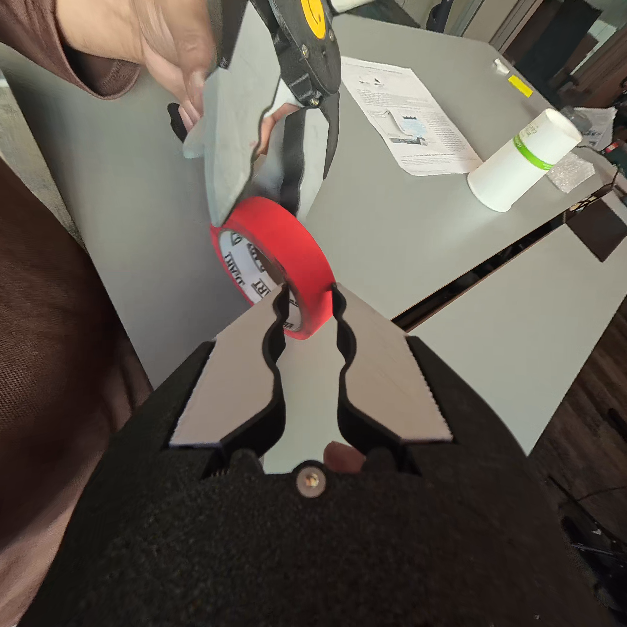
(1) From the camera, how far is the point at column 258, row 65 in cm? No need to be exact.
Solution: 13 cm
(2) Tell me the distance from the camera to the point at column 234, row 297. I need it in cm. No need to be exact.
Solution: 22 cm
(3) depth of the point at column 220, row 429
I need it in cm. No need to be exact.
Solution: 7 cm
